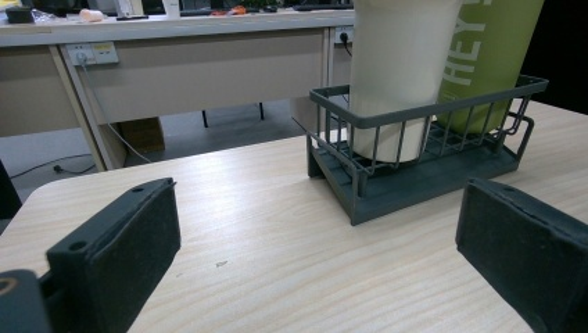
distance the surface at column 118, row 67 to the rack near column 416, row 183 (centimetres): 138
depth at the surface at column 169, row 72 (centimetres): 136
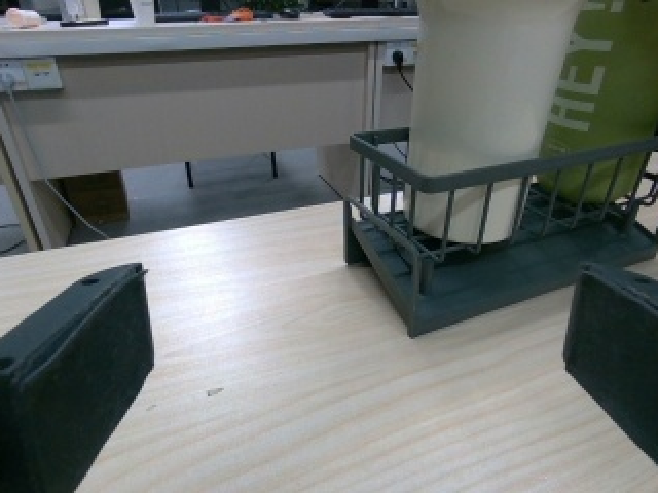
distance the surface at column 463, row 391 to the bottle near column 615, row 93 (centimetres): 22
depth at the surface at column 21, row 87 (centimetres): 120
